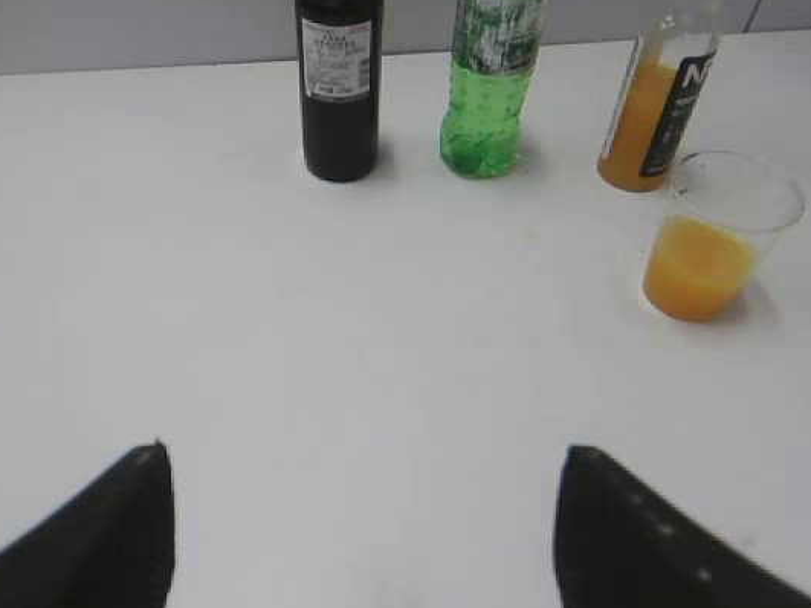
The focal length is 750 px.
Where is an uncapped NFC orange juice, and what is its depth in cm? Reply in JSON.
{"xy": [662, 86], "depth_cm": 51.4}
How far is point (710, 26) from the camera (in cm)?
48.5
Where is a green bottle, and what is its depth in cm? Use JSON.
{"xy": [494, 64], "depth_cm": 51.1}
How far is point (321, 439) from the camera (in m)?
0.426
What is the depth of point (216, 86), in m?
0.673
